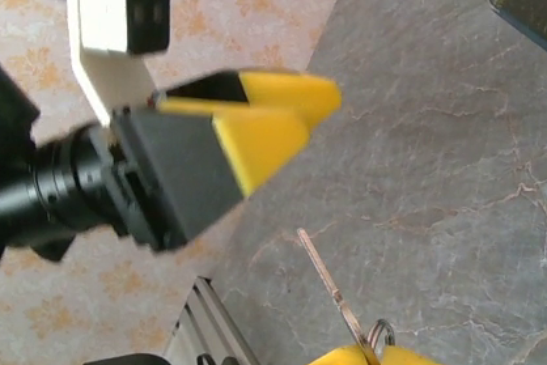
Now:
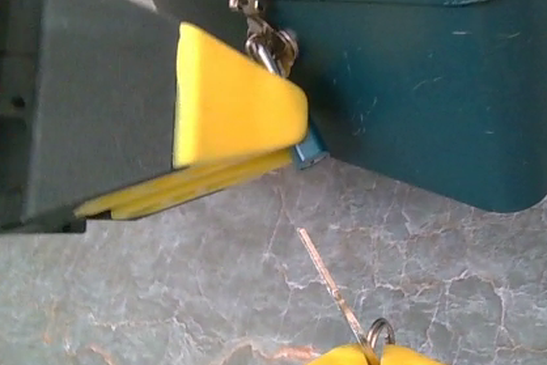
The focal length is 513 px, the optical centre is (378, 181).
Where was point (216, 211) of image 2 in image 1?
[482, 228]
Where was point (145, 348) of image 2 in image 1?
[451, 347]
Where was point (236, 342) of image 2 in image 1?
[536, 335]
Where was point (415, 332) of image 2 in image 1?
out of view
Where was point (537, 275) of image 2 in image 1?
out of view
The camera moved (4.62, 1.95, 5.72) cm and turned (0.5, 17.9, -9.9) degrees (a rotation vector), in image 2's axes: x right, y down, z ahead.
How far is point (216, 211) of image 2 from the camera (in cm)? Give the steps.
In image 1: (482, 228)
Lens distortion: small
Corrected for the turn = (482, 228) rotated by (-0.5, -17.9, 9.9) degrees = (311, 235)
Disparity in x = 311 - 216 = 95 px
Pixels from centre = 311 - 378 = -67 px
Depth = (focal length × move right - pixels from centre × move ahead) / disparity = (513 × 4.62 - (-67) × 5.72) / 95 = (2370.06 - (-383.24)) / 95 = 2753.3 / 95 = 29.0 cm
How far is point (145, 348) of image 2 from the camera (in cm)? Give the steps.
In image 1: (451, 347)
Lens distortion: small
Corrected for the turn = (451, 347) rotated by (-0.5, -17.9, 9.9) degrees = (259, 350)
Disparity in x = 259 - 145 = 114 px
Pixels from centre = 259 - 378 = -119 px
Depth = (focal length × move right - pixels from centre × move ahead) / disparity = (513 × 4.62 - (-119) × 5.72) / 114 = (2370.06 - (-680.68)) / 114 = 3050.74 / 114 = 26.8 cm
